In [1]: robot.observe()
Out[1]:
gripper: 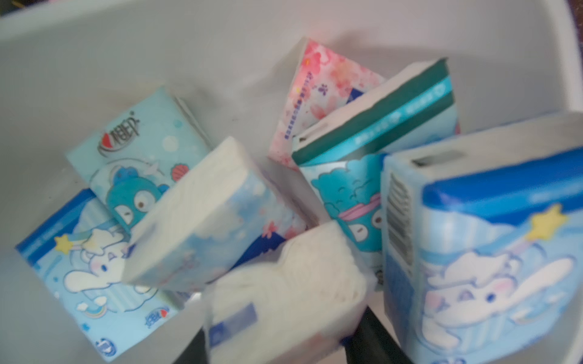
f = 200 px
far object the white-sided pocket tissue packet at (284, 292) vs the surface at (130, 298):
the surface at (130, 298)
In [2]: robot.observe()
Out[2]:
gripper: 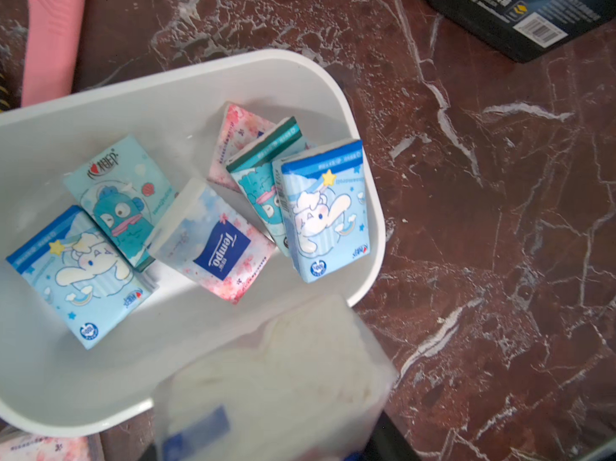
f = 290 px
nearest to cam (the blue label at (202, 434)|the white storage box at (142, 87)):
the blue label
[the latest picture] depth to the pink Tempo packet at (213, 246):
17.8 cm
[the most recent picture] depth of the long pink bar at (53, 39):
17.9 cm
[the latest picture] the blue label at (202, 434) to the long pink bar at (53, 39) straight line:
25.4 cm
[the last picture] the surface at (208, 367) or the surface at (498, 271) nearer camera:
the surface at (208, 367)
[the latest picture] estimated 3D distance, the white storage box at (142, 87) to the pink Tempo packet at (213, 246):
9.5 cm
